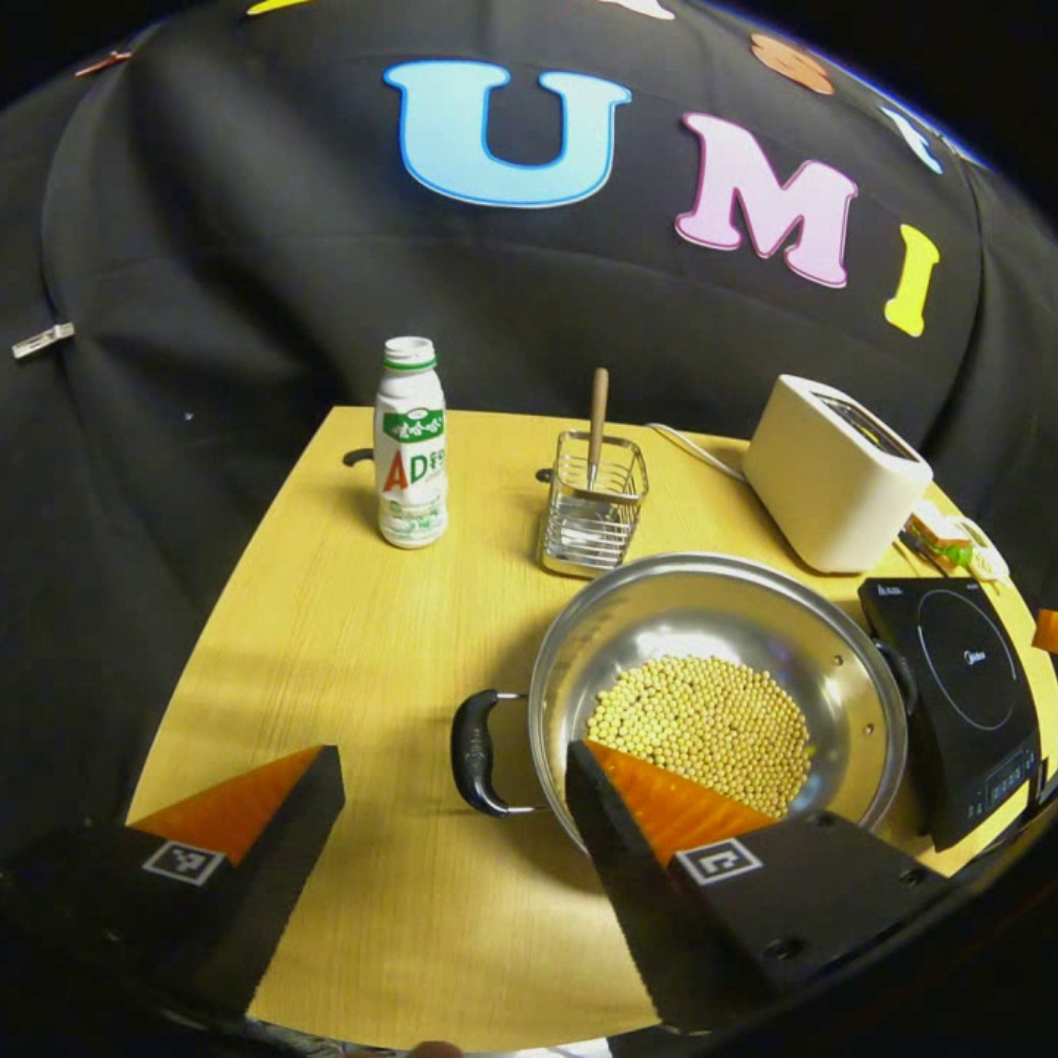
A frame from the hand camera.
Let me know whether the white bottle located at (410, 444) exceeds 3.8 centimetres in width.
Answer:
yes
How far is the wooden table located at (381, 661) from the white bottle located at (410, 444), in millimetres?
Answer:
185
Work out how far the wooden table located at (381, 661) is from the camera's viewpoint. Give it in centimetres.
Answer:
33.3
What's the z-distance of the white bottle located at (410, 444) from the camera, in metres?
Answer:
0.352
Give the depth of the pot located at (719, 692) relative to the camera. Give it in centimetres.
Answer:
30.7
